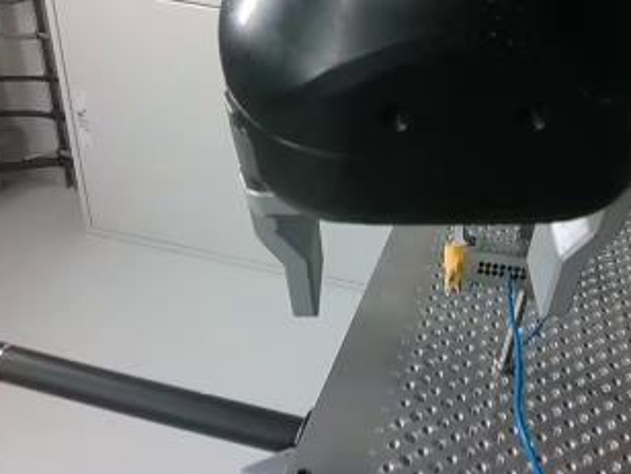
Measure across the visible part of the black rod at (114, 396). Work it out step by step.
Real span ~ 2.7 cm
Edges: (111, 409), (120, 373)
Span in pixels = sqrt((120 - 111)**2 + (409 - 373)**2) = 37 px
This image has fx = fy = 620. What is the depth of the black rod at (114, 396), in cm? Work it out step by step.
Distance = focal length * real span / span in pixels = 620 * 2.7 / 37 = 45.2 cm
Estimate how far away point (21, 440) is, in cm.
123.3
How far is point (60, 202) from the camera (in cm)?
196.2
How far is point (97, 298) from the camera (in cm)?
159.1
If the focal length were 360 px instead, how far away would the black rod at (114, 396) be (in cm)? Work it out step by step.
Distance = focal length * real span / span in pixels = 360 * 2.7 / 37 = 26.3 cm
